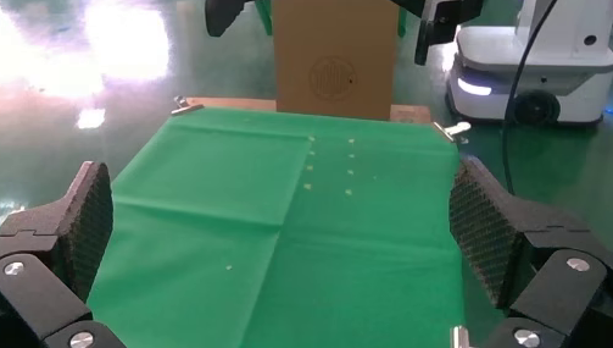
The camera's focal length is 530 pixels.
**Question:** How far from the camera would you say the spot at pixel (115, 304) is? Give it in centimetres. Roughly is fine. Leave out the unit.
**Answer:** 66

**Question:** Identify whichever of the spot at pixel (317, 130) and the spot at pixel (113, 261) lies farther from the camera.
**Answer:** spot at pixel (317, 130)

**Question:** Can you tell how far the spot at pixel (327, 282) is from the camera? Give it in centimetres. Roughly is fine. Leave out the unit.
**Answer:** 72

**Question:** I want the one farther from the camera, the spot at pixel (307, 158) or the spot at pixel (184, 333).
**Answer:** spot at pixel (307, 158)

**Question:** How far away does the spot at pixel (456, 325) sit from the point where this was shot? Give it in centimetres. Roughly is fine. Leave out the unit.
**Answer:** 67

